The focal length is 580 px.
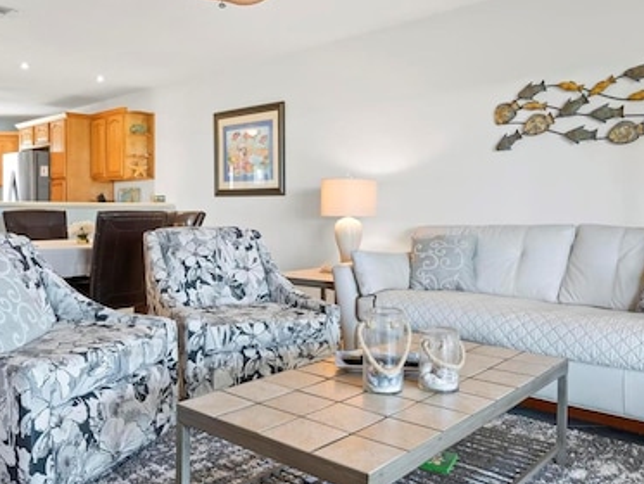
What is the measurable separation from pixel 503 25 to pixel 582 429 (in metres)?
2.50

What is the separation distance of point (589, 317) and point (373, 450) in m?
1.77

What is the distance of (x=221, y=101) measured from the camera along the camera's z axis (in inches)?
222

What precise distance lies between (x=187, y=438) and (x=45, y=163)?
20.7ft

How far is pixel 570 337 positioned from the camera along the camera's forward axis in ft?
8.76

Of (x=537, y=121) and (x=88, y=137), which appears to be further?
(x=88, y=137)

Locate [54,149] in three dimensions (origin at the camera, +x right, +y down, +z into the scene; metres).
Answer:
(-3.28, -1.13, 6.85)

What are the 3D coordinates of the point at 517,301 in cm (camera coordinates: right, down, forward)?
(103, 31, 319)

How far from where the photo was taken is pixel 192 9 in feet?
12.6

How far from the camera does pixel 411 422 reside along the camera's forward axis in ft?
4.90

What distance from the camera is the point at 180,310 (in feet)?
9.12

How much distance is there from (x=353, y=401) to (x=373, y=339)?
0.18 meters

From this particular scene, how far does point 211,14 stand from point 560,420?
3274 millimetres

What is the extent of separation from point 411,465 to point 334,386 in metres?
0.47

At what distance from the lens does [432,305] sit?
316 cm

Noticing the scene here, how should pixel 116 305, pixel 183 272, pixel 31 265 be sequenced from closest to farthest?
pixel 31 265, pixel 183 272, pixel 116 305

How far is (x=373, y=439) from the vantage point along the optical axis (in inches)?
54.6

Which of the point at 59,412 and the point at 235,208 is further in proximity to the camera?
the point at 235,208

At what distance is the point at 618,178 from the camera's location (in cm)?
346

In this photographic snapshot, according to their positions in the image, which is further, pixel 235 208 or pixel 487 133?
pixel 235 208

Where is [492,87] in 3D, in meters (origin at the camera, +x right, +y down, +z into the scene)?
(1.12, -1.03, 3.90)

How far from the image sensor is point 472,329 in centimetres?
297

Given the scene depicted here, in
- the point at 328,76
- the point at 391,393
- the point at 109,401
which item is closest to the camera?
the point at 391,393
